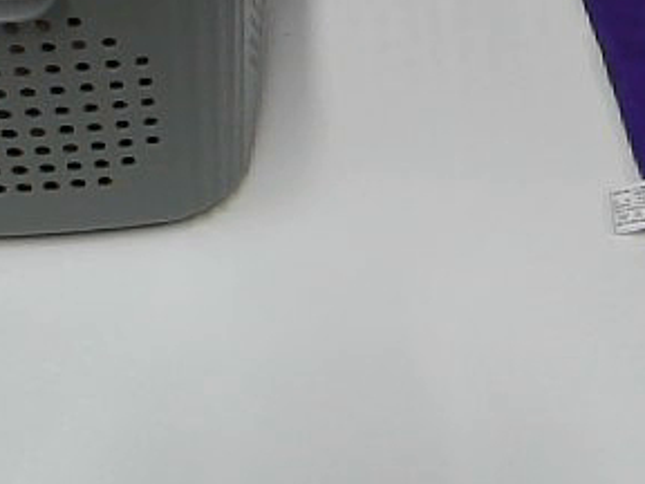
**I'd like the distance from the camera to pixel (294, 144).
a. 49.1 cm
b. 89.5 cm**
a

**Give me the depth of pixel (41, 449).
a. 39.3 cm
b. 27.0 cm**
a

**How far does pixel (509, 274) lie from the point of view of this shot?
a. 20.5 cm
b. 99.0 cm
c. 217.6 cm
d. 45.1 cm**
d

